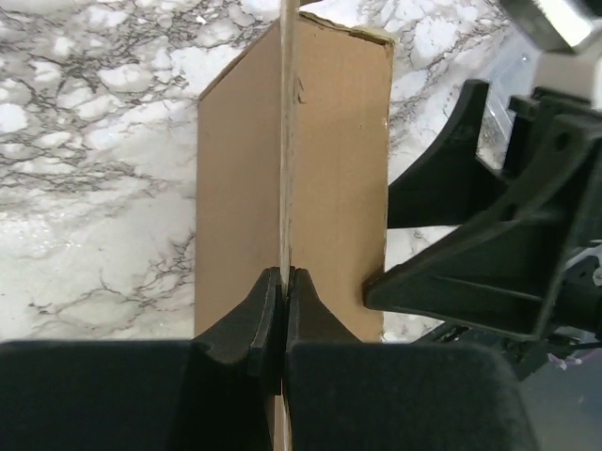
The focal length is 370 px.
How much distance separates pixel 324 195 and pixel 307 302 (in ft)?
0.284

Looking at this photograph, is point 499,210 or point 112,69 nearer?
point 499,210

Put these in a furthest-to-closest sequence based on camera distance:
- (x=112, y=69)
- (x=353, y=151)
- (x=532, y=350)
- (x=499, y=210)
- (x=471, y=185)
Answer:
1. (x=532, y=350)
2. (x=112, y=69)
3. (x=471, y=185)
4. (x=353, y=151)
5. (x=499, y=210)

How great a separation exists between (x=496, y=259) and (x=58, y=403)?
6.85 inches

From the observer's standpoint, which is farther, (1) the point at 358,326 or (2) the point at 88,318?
(2) the point at 88,318

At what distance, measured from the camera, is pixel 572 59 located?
0.173 meters

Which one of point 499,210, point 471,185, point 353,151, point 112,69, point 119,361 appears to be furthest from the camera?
point 112,69

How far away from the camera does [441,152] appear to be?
0.800 ft

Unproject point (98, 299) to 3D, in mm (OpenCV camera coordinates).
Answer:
(-175, 59, 311)

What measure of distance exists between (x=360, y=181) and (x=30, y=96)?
0.266 meters

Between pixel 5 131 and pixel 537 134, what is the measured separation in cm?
35.1

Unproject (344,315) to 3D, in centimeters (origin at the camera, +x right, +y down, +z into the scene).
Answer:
(2.1, 4.5, 19.3)

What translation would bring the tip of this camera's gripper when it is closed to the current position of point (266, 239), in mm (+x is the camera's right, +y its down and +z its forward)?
(-11, -14, 30)

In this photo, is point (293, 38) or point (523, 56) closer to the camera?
point (293, 38)

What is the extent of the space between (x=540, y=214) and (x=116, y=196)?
0.301 metres

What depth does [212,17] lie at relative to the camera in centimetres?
32.6

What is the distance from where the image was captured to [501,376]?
0.107 ft

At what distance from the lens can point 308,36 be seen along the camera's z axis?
0.554 ft

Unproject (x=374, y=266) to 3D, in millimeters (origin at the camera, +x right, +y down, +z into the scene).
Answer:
(38, 20, 200)

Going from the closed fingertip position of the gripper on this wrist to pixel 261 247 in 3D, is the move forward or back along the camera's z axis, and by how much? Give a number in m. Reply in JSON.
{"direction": "forward", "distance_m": 0.036}

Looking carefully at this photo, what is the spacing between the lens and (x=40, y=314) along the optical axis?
0.295 metres

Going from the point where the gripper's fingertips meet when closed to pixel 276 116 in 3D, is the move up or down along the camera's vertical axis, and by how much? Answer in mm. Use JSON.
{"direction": "up", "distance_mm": 73}

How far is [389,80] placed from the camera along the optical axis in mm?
193

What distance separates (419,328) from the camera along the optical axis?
0.453 meters

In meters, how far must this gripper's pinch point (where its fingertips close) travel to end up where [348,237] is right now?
0.053

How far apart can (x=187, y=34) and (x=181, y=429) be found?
35.5 cm

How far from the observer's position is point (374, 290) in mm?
190
